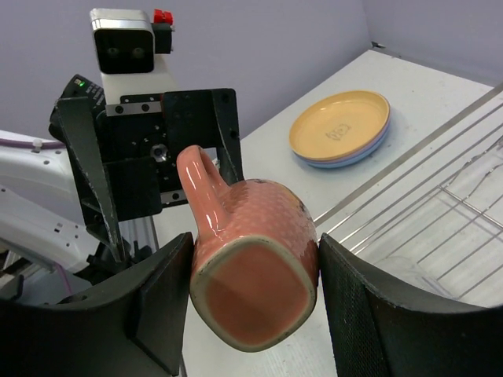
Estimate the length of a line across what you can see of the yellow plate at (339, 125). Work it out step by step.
True size ≈ 19.6 cm
Edges: (291, 145), (389, 105)
Size in pixels = √((389 − 291)² + (145 − 105)²) = 106 px
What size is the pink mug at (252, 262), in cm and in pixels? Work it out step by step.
True size ≈ 7.8 cm
Edges: (244, 181), (262, 349)
Size in pixels = √((262 − 244)² + (349 − 181)²) = 169 px
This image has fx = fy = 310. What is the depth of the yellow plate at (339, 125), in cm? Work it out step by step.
Depth = focal length × true size ÷ size in pixels = 310 × 19.6 ÷ 106 = 57.3 cm
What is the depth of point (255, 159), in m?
0.717
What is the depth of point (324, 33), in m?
0.765
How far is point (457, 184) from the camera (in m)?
0.458
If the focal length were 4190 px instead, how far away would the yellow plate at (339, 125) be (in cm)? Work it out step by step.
Depth = focal length × true size ÷ size in pixels = 4190 × 19.6 ÷ 106 = 774.8 cm
